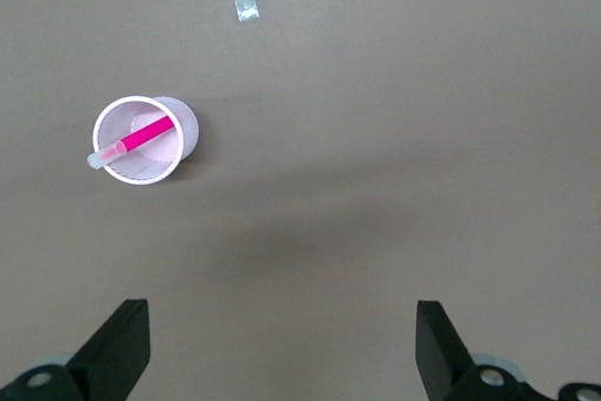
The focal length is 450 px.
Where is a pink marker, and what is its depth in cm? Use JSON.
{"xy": [129, 143], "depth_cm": 46.3}
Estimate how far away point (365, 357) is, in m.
0.613
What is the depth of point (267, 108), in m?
0.553
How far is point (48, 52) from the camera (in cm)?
52.8
